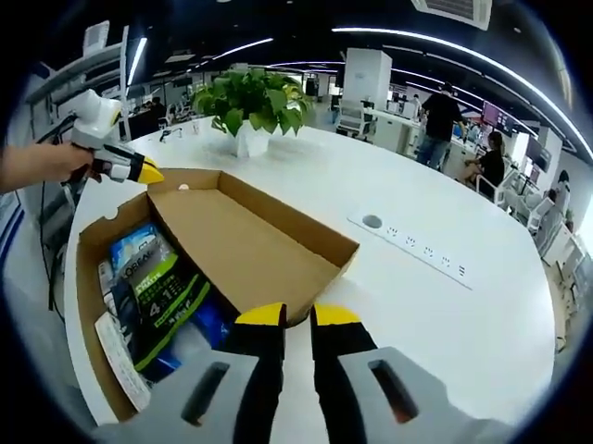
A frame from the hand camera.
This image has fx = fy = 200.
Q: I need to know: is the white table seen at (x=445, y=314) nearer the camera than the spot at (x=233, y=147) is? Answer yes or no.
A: yes
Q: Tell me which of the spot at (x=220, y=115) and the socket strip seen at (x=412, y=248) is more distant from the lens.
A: I'd go with the spot at (x=220, y=115).
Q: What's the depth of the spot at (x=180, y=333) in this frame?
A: About 122 mm from the camera.
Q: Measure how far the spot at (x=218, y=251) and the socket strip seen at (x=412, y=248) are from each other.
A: Roughly 316 mm in a straight line.
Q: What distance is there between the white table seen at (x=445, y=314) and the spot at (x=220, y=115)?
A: 682 mm or so.
